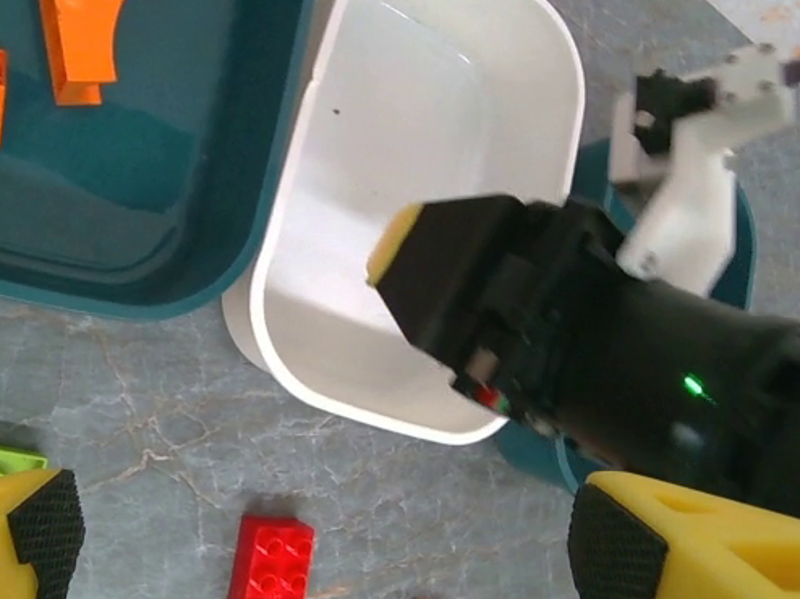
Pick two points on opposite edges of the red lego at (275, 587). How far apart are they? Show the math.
Actual size ~ 3.4 cm
Endpoints: (233, 580), (304, 592)
Size in pixels = sqrt((304 - 233)**2 + (592 - 580)**2) = 72 px
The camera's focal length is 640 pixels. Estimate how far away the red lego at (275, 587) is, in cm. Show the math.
Distance = focal length * actual size / size in pixels = 640 * 3.4 / 72 = 30.2 cm
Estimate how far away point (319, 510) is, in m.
0.333
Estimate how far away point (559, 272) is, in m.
0.178
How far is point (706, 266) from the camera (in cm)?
20.6
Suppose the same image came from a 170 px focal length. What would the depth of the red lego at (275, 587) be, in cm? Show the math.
Distance = focal length * actual size / size in pixels = 170 * 3.4 / 72 = 8.0 cm
